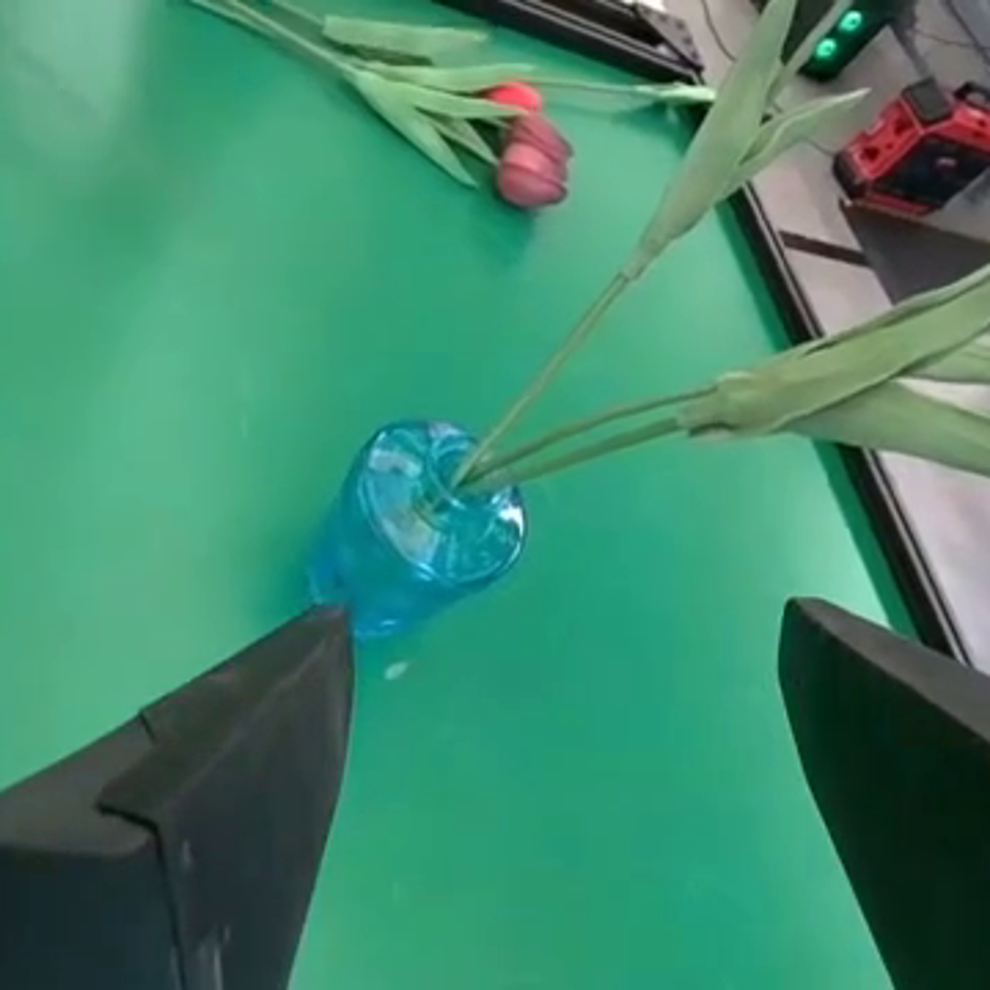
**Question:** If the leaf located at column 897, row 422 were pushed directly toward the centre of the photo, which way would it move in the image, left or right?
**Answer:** left

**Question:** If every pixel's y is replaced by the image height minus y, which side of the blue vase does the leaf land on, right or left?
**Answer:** right

